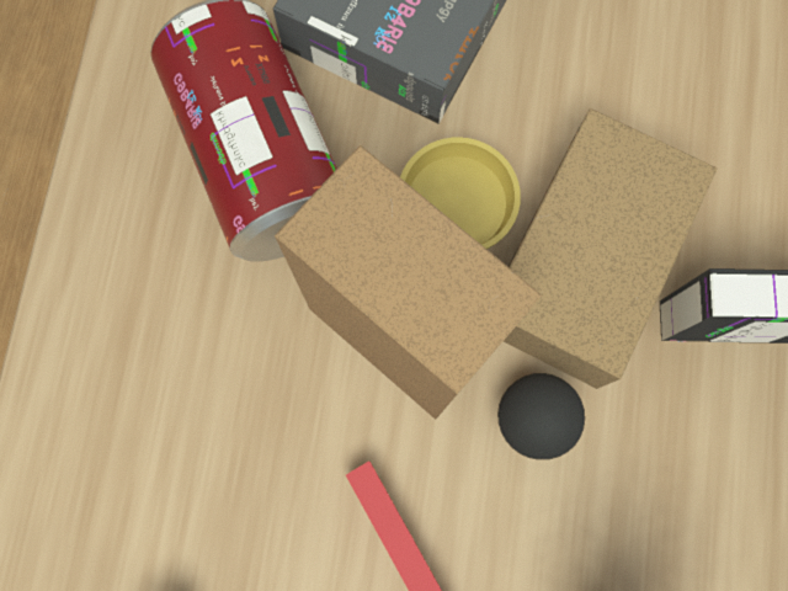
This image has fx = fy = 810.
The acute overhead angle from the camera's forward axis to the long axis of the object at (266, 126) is 25 degrees.
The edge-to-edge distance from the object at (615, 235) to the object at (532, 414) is 8 mm.
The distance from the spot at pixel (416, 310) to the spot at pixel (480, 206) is 165 mm.
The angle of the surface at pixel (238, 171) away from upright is 66 degrees.
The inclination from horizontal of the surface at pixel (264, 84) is 27 degrees.
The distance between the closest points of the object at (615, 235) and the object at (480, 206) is 8 mm.
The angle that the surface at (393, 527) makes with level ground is 0 degrees.
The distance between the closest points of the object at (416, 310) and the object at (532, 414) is 17 mm.
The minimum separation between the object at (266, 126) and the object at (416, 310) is 12 mm.
